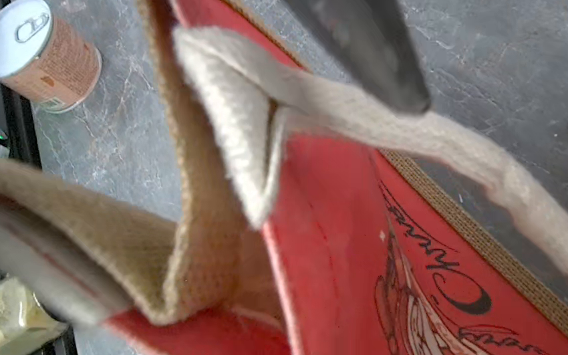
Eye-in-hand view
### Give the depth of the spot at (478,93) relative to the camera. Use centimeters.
Approx. 30.4 centimeters

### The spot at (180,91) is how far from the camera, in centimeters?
Approx. 8.2 centimeters

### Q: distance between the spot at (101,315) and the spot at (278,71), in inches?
Approx. 2.1 inches

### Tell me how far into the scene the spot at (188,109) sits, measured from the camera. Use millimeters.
Approx. 83 millimeters

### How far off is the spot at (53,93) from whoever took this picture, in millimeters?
Approx. 414 millimeters

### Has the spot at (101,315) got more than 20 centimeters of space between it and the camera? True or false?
False

